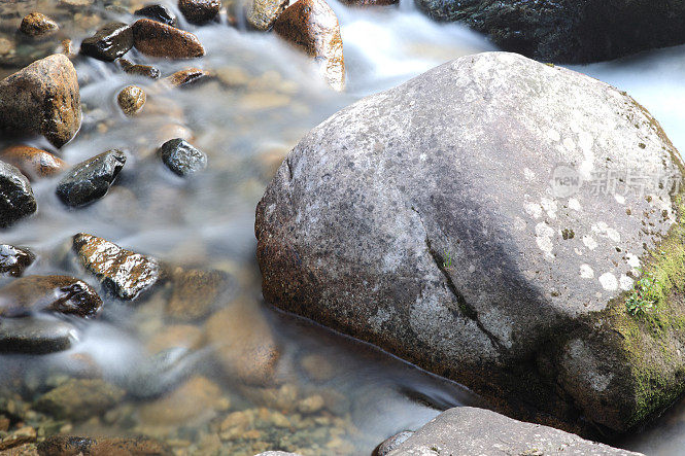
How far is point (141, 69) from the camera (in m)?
5.723
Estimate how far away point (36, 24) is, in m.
5.910
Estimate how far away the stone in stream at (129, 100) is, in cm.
539.1
